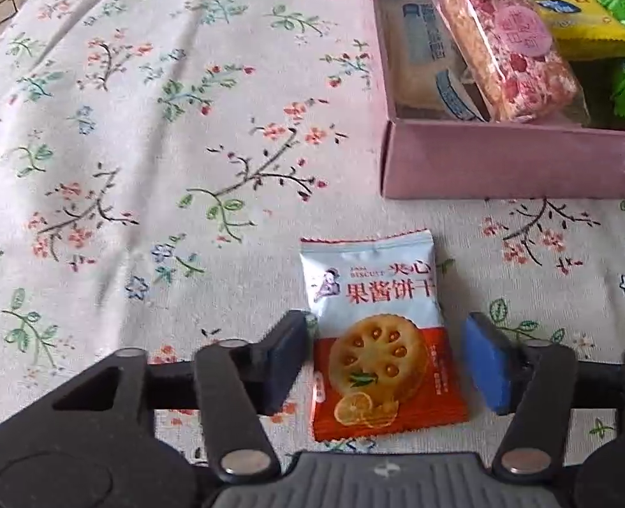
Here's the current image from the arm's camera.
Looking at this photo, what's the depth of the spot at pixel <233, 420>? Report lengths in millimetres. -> 76
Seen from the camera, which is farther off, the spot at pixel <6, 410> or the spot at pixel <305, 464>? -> spot at pixel <6, 410>
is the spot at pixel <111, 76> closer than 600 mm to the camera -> Yes.
